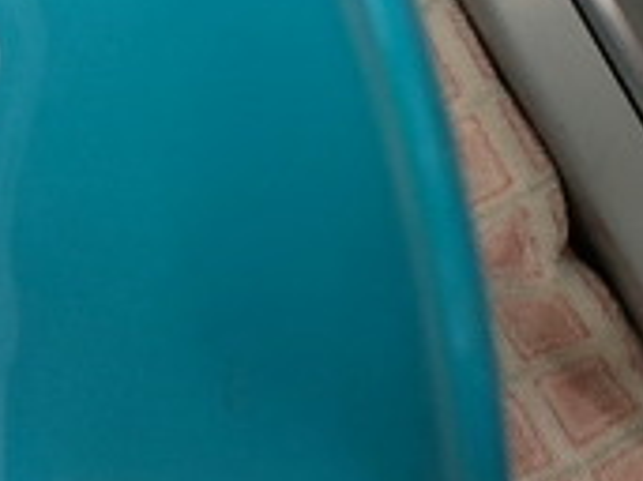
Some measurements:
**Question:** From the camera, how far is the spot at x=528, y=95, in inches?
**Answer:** 8.7

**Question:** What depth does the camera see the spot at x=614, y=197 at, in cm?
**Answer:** 21.7

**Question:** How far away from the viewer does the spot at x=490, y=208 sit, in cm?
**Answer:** 23.4

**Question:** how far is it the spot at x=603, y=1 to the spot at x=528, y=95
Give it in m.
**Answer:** 0.024

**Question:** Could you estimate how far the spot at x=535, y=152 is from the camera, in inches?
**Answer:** 9.0

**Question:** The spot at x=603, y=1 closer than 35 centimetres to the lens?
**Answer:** Yep

